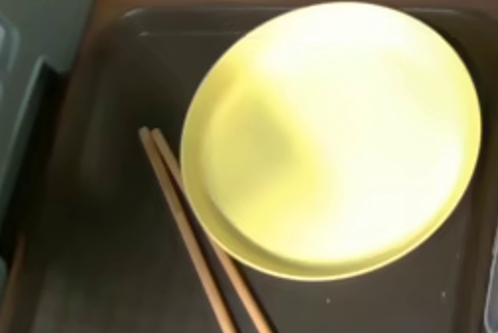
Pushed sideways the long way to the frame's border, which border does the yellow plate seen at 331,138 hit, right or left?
left
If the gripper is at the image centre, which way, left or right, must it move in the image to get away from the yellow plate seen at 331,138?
left
